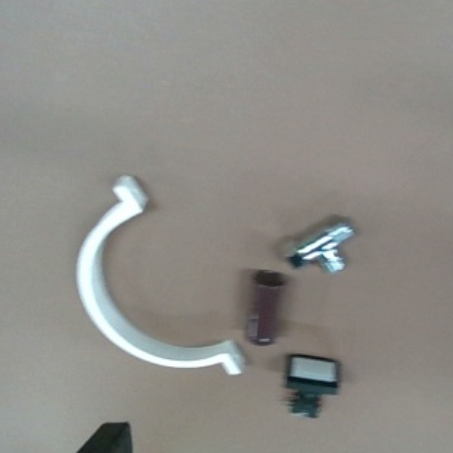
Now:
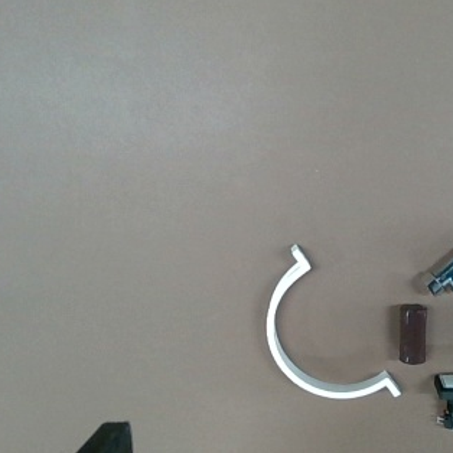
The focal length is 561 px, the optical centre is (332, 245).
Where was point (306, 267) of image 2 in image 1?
[142, 206]
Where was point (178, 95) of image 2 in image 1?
out of view
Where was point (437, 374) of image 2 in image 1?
[292, 354]
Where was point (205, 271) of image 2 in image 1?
[11, 187]
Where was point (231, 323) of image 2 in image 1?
[43, 255]
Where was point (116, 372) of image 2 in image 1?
out of view
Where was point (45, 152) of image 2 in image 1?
out of view
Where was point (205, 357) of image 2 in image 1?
[10, 288]
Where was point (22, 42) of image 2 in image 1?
out of view
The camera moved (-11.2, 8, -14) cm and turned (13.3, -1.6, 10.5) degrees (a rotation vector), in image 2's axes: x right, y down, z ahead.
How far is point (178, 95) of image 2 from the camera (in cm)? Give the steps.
Same point in image 1: out of view, so can't triangulate
Estimated depth ≈ 57.4 cm
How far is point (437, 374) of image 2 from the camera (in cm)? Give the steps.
Same point in image 1: (292, 354)
Lens distortion: small
Without the rotation = (292, 354) rotated by (-13.3, 1.6, -10.5) degrees = (340, 502)
Disparity in y = 502 − 374 = 128 px
Pixels from centre = 502 − 245 = 257 px
Depth = (focal length × move down − pixels from centre × move ahead) / disparity = (561 × 8 − 257 × (-14)) / 128 = (4488 − (-3598)) / 128 = 8086 / 128 = 63.2 cm
